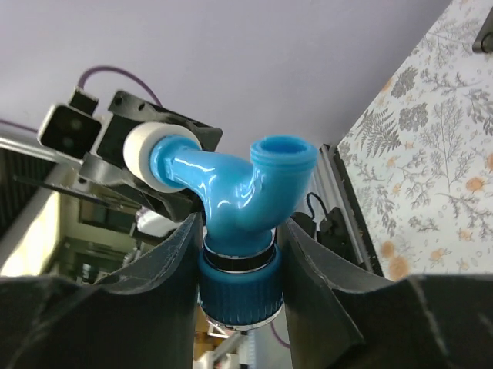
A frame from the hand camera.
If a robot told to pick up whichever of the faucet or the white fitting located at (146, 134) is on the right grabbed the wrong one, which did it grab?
the white fitting
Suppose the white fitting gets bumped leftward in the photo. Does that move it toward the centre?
no
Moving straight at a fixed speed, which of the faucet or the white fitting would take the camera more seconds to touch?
the white fitting
